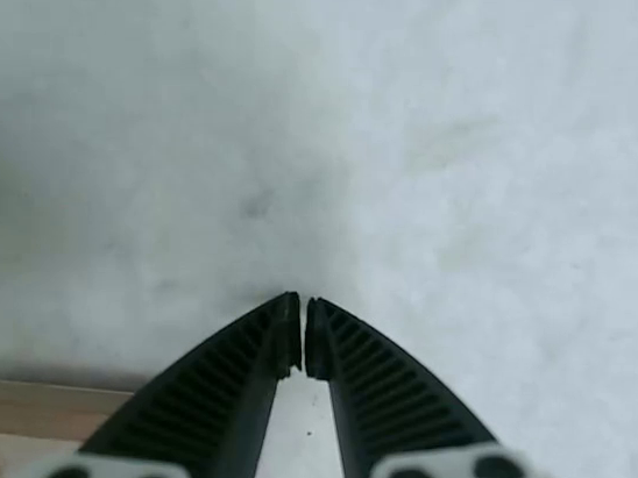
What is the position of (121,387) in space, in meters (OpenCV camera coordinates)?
(-0.057, 0.043, 0.152)

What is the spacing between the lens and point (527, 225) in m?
0.129

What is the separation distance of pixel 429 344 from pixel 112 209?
0.089 meters

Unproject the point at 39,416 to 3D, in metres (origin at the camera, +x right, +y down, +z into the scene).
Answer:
(-0.072, 0.046, 0.136)

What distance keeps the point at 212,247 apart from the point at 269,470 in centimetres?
7.0

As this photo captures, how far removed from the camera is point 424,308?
0.453ft

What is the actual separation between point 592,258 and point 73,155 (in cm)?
12.9

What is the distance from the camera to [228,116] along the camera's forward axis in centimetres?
12.4

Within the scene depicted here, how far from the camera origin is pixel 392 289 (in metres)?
0.137

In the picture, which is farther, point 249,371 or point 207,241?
point 207,241

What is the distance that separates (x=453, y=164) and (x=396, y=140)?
0.048ft

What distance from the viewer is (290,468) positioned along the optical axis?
0.155 metres

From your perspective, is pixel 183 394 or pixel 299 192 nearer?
pixel 183 394

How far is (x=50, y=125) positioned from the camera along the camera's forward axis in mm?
126

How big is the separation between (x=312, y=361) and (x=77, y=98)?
0.082 meters

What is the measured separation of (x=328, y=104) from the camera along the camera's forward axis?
0.395 ft

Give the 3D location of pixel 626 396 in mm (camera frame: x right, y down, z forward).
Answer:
(81, 41, 143)

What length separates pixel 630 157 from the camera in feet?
0.396

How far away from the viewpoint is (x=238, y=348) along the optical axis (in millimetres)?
107
